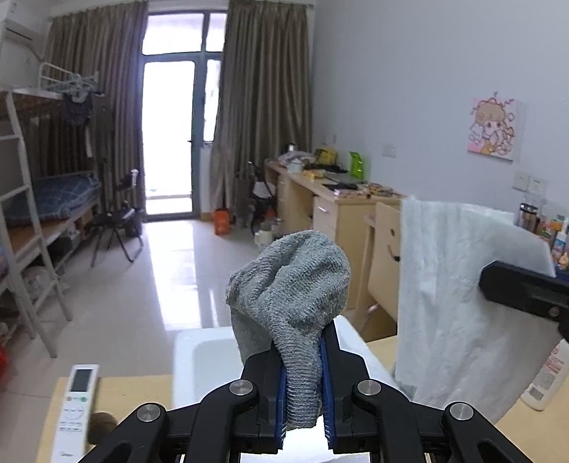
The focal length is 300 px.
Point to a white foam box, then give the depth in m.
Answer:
[203, 366], 0.243 m

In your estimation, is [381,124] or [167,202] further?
[167,202]

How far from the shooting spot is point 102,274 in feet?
6.978

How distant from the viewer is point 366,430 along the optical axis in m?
0.063

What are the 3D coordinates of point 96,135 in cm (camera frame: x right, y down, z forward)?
(-192.3, -100.3, 253.6)

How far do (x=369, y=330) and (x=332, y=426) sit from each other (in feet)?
4.512

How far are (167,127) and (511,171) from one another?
11.020 feet

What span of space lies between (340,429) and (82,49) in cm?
399.3

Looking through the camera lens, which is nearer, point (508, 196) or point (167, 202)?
point (508, 196)

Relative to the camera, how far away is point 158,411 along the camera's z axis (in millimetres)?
67

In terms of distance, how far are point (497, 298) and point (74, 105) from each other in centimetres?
279.9

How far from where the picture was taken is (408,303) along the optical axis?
0.149m

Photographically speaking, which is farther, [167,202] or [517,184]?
[167,202]

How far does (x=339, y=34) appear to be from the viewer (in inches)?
100.31

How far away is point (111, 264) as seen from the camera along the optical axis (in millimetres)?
2312

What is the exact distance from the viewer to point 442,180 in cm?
152.1

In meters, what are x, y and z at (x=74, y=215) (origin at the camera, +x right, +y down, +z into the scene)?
(-1.920, -0.181, 2.276)

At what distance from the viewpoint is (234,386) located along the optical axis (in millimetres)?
80

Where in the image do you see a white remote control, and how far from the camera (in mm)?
[73,407], 281 mm

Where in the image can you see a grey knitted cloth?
(289, 297)
